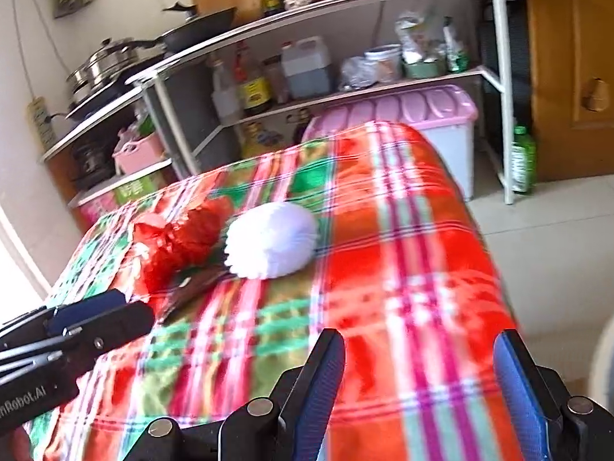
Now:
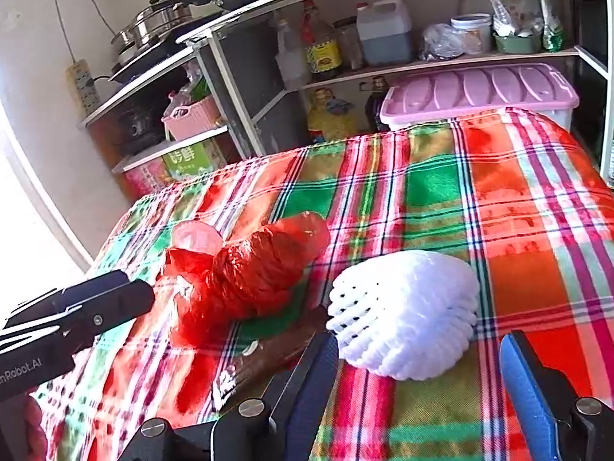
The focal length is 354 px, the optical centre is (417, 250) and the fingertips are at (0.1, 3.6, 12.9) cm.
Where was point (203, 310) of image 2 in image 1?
[156, 260]
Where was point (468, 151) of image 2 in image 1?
[338, 154]
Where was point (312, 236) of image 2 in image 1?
[225, 210]
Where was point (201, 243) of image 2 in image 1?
[155, 222]
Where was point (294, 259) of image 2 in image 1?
[214, 225]
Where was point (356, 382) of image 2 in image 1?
[245, 289]
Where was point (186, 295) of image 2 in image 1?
[145, 255]
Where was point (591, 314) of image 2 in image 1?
[393, 236]
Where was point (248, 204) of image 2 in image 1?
[187, 205]
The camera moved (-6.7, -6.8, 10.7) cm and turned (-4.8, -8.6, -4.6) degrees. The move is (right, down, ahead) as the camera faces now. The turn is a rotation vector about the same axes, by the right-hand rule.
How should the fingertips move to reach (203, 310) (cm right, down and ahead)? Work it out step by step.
Same point in image 1: (156, 260)
Lens distortion: too large to triangulate
Estimated depth ≈ 18.3 cm
Right of the camera ≈ -12.9 cm
Down from the camera ≈ 3.7 cm
Offset = (right, down, depth) - fingertips = (-12.9, 3.7, 18.3) - (0.1, 3.6, 12.9) = (-13.0, 0.1, 5.4) cm
Between the fingers? no
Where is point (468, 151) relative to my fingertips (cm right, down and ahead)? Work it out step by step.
Same point in image 1: (338, 154)
Lens distortion: too large to triangulate
Estimated depth ≈ 29.7 cm
Right of the camera ≈ 4.5 cm
Down from the camera ≈ -8.6 cm
Offset = (right, down, depth) - fingertips = (4.5, -8.6, 29.7) - (0.1, 3.6, 12.9) = (4.4, -12.2, 16.8) cm
Between the fingers? no
